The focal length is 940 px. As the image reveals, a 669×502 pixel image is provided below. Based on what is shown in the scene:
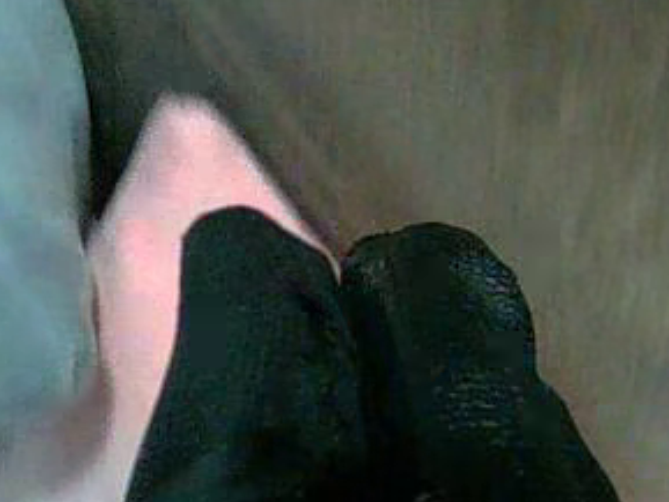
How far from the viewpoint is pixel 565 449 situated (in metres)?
0.068

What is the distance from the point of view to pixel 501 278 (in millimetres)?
83

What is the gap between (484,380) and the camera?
0.070 meters

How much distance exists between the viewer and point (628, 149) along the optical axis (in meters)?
0.149

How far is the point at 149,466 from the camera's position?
62 millimetres

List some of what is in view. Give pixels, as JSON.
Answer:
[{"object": "pink pillow", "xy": [149, 230]}]

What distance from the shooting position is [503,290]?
0.267 ft

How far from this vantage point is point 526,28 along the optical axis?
0.148 m

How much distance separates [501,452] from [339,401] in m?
0.012

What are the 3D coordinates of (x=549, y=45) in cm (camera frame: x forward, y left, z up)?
(14.8, -3.4, 3.3)

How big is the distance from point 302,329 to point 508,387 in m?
0.015

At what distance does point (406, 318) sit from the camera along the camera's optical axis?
0.242ft

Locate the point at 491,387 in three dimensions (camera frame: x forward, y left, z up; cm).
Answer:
(7.0, -1.1, -1.0)
